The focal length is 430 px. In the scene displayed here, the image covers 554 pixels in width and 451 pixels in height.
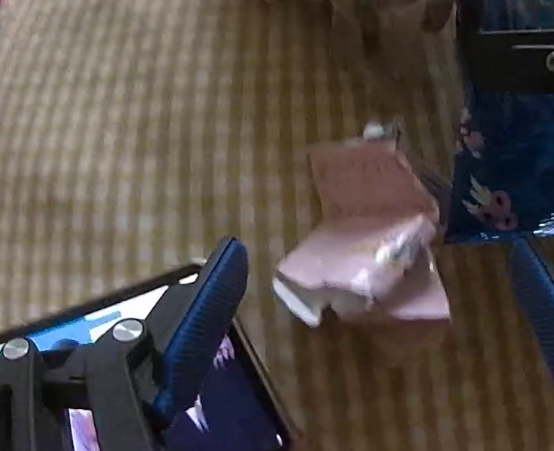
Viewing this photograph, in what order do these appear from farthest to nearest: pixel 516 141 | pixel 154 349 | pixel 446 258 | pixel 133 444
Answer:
1. pixel 446 258
2. pixel 516 141
3. pixel 154 349
4. pixel 133 444

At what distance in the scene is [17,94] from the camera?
178 millimetres

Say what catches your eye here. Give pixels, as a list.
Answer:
- pink wrapper (367,251)

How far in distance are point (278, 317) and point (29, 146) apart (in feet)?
0.427

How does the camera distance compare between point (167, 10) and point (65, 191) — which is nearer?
point (65, 191)

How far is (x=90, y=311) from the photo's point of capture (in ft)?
0.467

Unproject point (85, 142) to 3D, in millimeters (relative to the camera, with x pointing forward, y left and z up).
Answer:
(168, 83, 30)

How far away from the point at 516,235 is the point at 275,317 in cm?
8.4

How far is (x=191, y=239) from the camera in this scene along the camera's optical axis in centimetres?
15.5

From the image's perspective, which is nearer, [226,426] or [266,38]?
[226,426]

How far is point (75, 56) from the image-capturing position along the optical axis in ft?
0.599

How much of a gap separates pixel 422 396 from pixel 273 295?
0.202 ft

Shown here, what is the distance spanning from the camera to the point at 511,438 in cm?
12.6

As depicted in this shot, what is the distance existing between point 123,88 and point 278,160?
0.078m

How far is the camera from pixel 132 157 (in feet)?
0.543

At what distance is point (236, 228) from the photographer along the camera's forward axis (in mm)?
155

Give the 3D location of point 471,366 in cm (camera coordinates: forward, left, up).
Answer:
(13.5, -6.4, -5.3)

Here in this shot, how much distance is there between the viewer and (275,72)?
0.173 meters
